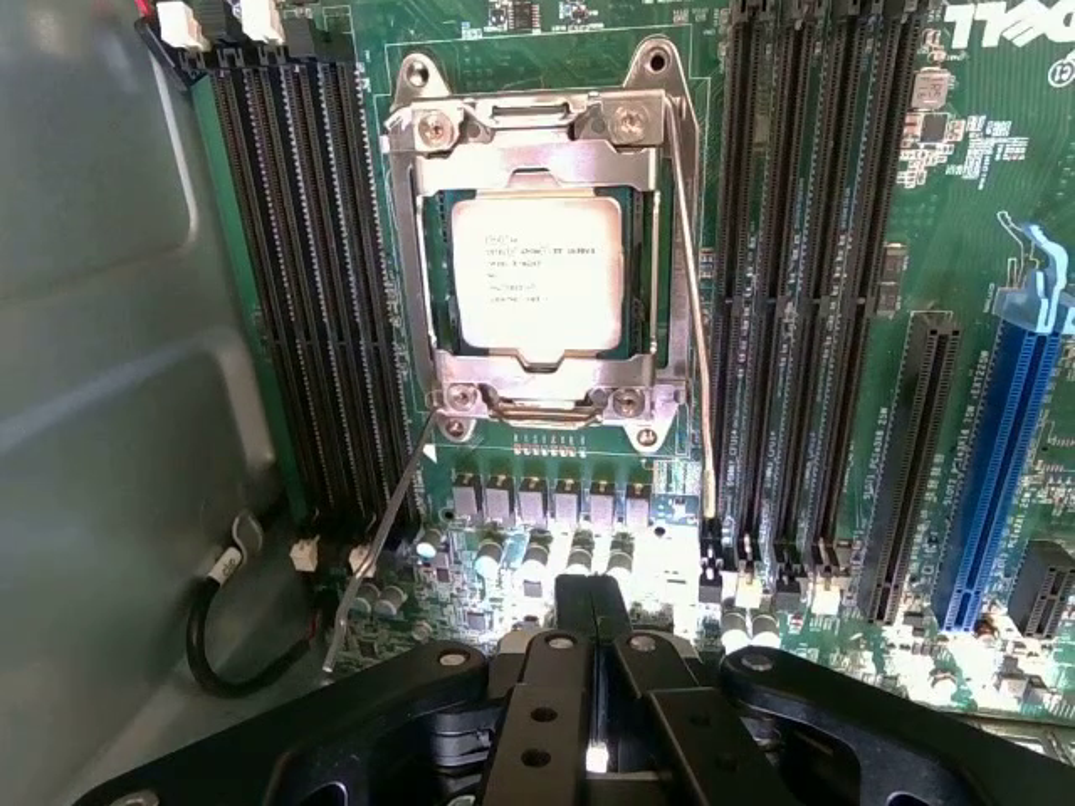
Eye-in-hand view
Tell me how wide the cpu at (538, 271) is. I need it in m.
0.044

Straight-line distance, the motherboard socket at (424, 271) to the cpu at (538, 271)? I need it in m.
0.031

